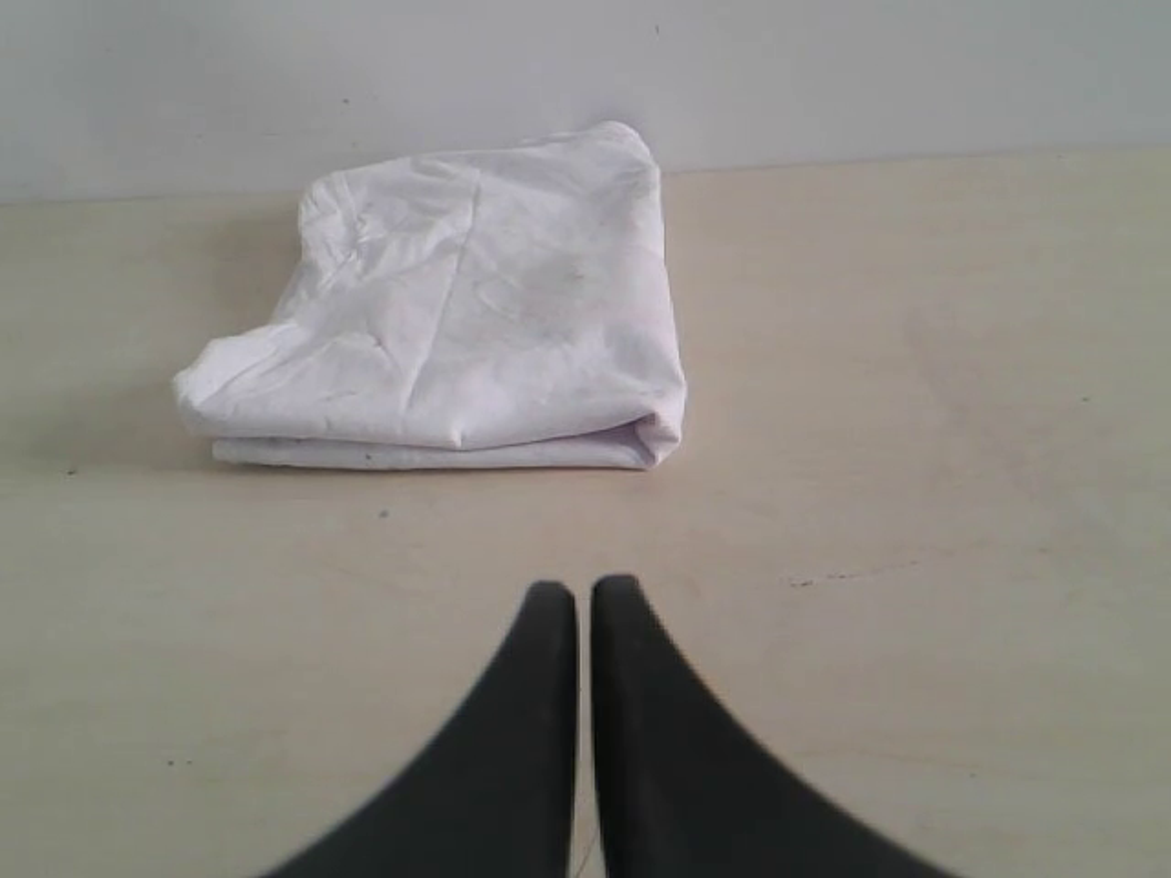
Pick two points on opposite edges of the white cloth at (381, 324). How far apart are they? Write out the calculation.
Actual size ≈ 22.9 cm
Edge pixels: (206, 346), (668, 290)
Apparent size = sqrt((668 - 206)^2 + (346 - 290)^2) = 465 px
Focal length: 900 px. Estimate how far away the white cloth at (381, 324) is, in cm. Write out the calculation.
Distance = focal length * actual size / apparent size = 900 * 22.9 / 465 = 44.3 cm
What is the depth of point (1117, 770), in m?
0.273
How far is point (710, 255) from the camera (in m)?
0.549
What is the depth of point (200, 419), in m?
0.408
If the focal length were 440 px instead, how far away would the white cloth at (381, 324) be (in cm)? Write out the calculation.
Distance = focal length * actual size / apparent size = 440 * 22.9 / 465 = 21.7 cm
